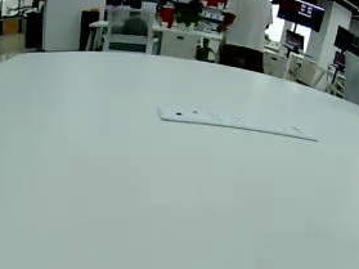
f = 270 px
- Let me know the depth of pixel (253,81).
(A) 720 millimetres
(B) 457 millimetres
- A
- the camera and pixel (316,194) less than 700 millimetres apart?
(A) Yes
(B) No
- A
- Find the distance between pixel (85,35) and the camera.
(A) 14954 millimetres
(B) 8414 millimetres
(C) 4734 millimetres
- C
